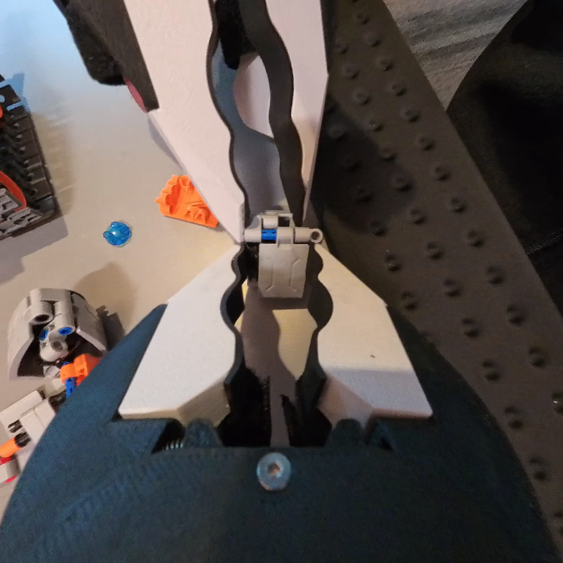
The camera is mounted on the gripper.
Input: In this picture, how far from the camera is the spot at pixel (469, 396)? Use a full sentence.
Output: The distance between the camera and the spot at pixel (469, 396) comes out to 2.6 inches.
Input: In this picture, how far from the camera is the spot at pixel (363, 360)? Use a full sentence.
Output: The distance between the camera and the spot at pixel (363, 360) comes out to 2.9 inches.
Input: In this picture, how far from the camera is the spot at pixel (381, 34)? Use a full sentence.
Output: The distance between the camera and the spot at pixel (381, 34) comes out to 7.5 inches.
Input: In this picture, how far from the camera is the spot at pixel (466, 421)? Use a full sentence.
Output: The distance between the camera and the spot at pixel (466, 421) comes out to 2.4 inches.
